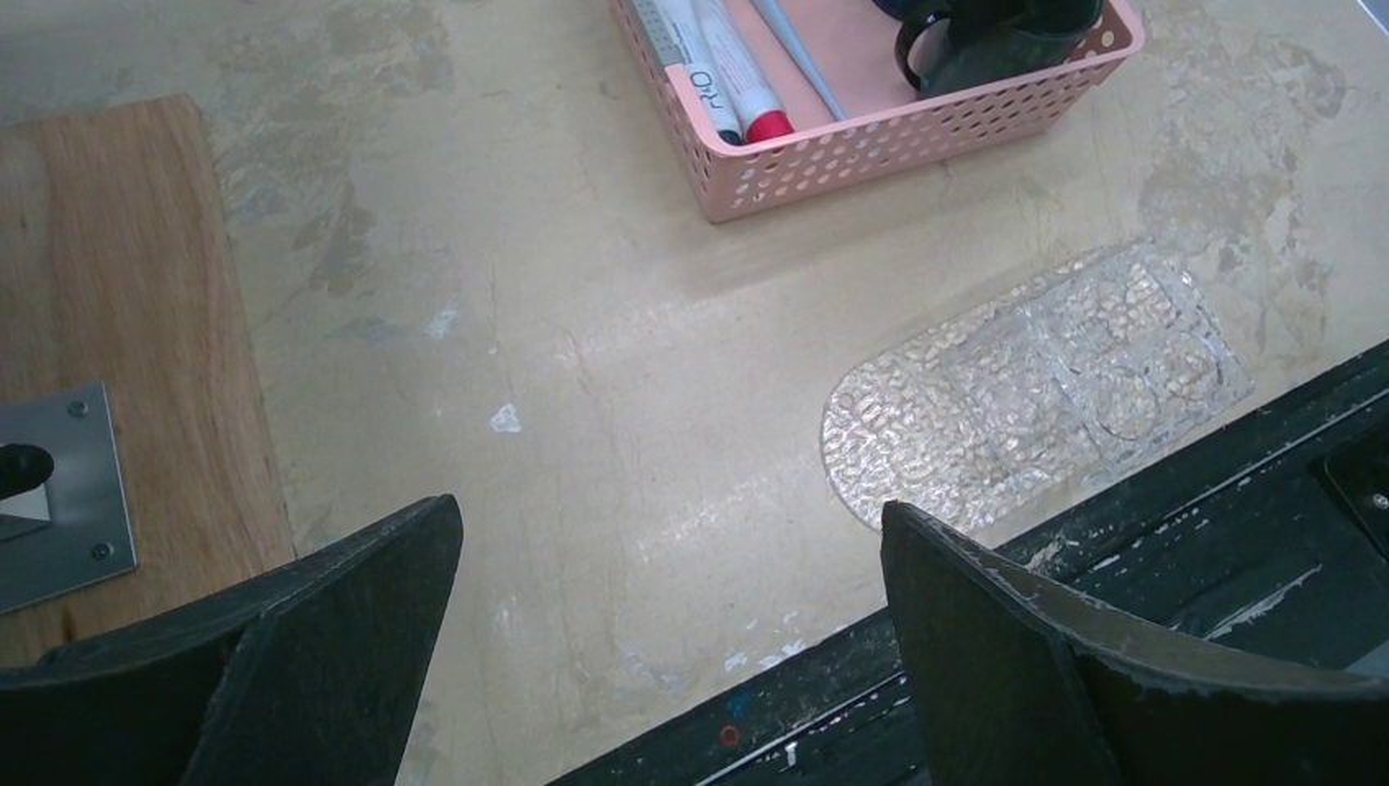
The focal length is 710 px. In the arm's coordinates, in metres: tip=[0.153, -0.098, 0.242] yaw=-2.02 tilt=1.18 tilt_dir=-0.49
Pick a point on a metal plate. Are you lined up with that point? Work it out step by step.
Metal plate: pixel (58, 492)
Going straight down, the gripper lands at: (641, 590)
Gap right in the picture: about -0.284 m
Gap up in the picture: about 0.039 m
Picture right, in the arm's axes = (cos(yaw), sin(yaw)) = (cos(-2.02), sin(-2.02)) = (-0.434, -0.901)
Picture up, in the arm's axes = (-sin(yaw), cos(yaw)) = (0.901, -0.434)
Move = gap right * picture right + gap up * picture up = -0.284 * (-0.434, -0.901) + 0.039 * (0.901, -0.434) = (0.158, 0.239) m
Target = tip + move = (0.153, -0.098) + (0.158, 0.239) = (0.311, 0.141) m
Length of the move = sqrt(0.158^2 + 0.239^2) = 0.287 m
Lined up (within 0.02 m)? 0.287 >= 0.02, so no
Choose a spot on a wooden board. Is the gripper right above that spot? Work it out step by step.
Wooden board: pixel (131, 328)
Going straight down, the gripper lands at: (641, 590)
Gap right in the picture: about -0.276 m
Gap up in the picture: about 0.128 m
Picture right, in the arm's axes = (cos(yaw), sin(yaw)) = (cos(-2.02), sin(-2.02)) = (-0.434, -0.901)
Picture up, in the arm's axes = (-sin(yaw), cos(yaw)) = (0.901, -0.434)
Move = gap right * picture right + gap up * picture up = -0.276 * (-0.434, -0.901) + 0.128 * (0.901, -0.434) = (0.235, 0.193) m
Target = tip + move = (0.153, -0.098) + (0.235, 0.193) = (0.388, 0.095) m
Length of the move = sqrt(0.235^2 + 0.193^2) = 0.304 m
Lined up (within 0.02 m)? 0.304 >= 0.02, so no
